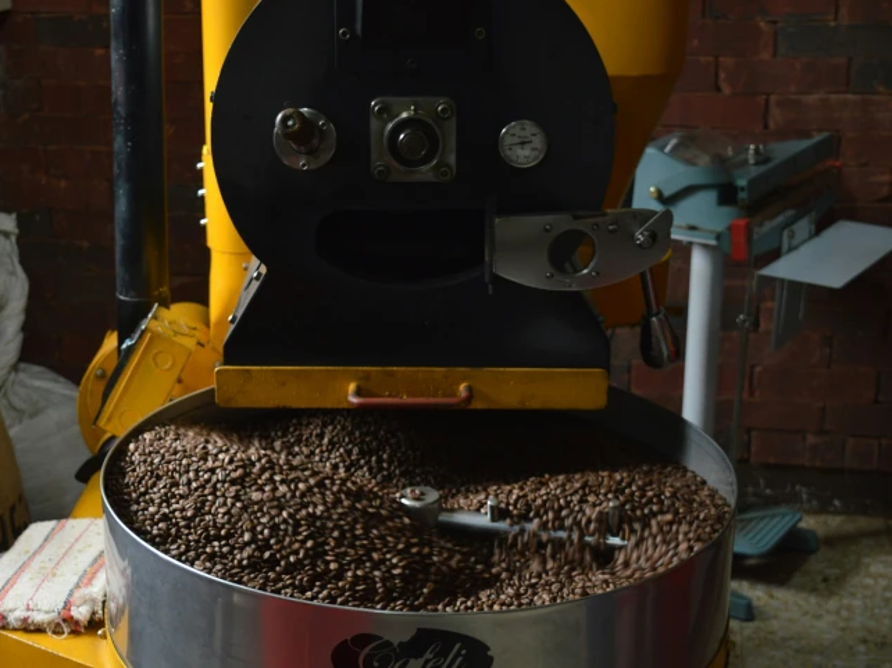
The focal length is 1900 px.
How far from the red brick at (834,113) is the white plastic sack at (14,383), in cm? It's about 174.9 centimeters.
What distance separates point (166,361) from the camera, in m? The camera is 2.775 meters from point (166,361).
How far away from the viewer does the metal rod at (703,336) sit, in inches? Looks like 139.3 inches.
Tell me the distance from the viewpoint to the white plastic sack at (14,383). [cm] Roughly 394.4 centimeters.
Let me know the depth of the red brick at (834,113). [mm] I'd say 3720 millimeters.
